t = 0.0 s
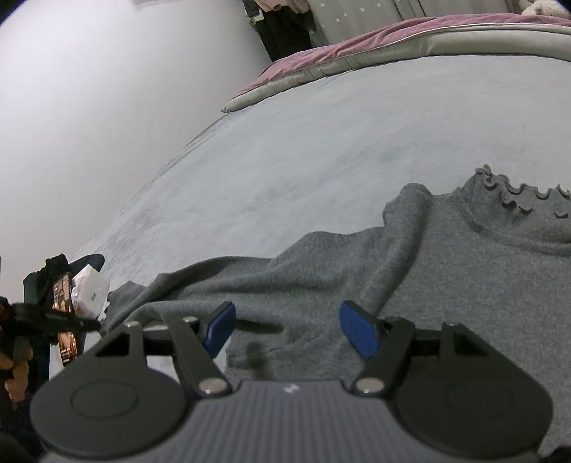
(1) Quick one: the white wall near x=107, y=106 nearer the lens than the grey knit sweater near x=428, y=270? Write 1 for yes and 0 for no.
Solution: 0
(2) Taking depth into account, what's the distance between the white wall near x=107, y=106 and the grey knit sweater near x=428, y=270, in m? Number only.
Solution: 1.800
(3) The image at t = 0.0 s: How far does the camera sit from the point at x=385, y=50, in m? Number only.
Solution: 0.608
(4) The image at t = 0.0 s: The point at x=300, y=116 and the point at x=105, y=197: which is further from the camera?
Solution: point at x=105, y=197
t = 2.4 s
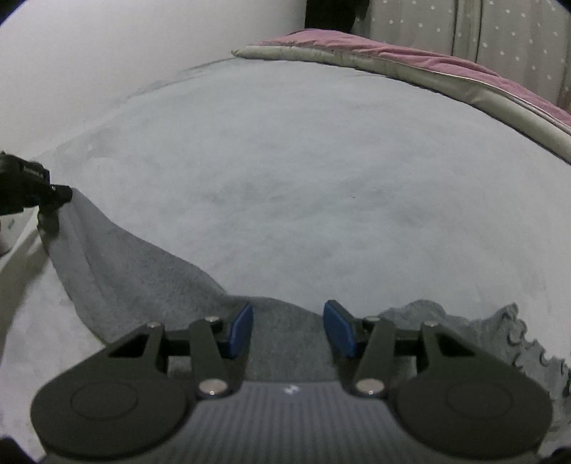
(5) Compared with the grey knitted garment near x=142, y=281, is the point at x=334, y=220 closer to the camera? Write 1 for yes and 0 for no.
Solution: 0
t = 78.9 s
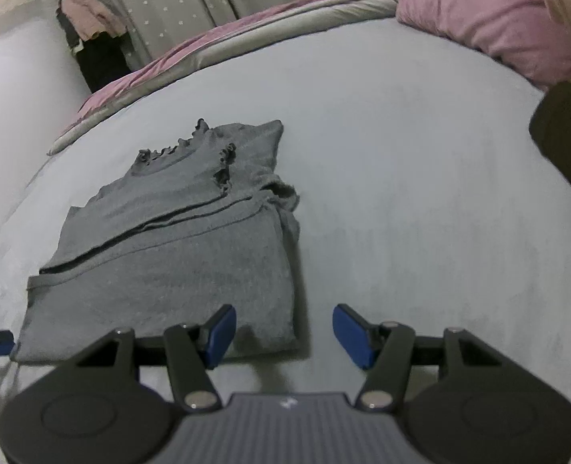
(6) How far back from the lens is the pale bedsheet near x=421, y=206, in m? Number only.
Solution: 0.192
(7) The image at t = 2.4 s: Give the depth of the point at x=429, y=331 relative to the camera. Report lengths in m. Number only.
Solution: 0.081
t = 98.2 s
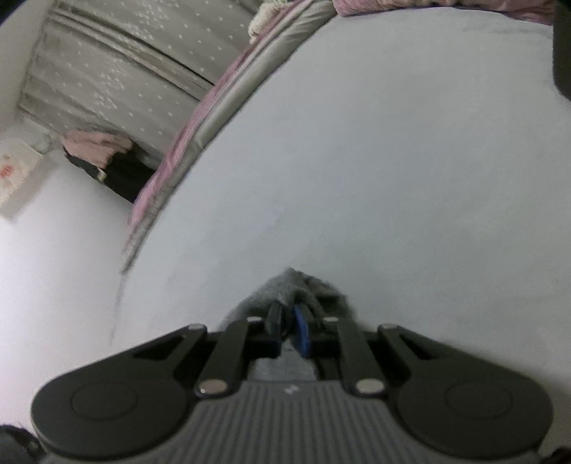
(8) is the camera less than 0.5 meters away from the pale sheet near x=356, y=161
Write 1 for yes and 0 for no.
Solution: 1
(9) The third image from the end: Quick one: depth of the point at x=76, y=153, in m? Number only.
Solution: 0.385
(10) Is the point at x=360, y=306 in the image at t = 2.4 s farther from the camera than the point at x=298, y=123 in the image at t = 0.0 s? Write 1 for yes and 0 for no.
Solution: 0
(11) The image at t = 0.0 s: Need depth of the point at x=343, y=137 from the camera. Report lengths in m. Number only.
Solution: 0.366
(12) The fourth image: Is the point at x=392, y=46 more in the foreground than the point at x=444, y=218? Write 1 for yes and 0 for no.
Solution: 0
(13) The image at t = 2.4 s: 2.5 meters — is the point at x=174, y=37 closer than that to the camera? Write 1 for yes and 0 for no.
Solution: 1
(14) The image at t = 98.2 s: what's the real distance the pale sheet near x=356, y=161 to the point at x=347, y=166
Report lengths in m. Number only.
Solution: 0.011
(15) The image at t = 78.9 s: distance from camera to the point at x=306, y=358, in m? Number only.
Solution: 0.151
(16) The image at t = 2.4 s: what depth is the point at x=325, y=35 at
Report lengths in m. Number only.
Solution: 0.879
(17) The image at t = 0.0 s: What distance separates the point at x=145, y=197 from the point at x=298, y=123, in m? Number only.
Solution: 0.547
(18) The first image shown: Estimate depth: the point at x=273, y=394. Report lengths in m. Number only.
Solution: 0.053
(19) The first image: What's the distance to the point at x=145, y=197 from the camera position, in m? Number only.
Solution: 0.748
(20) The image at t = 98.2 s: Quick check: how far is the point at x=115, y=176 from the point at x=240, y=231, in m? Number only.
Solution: 2.410
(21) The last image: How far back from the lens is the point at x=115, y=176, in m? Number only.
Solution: 2.052
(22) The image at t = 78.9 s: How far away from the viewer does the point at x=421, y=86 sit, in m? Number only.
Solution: 0.307
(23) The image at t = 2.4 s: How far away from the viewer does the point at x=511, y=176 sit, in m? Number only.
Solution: 0.286
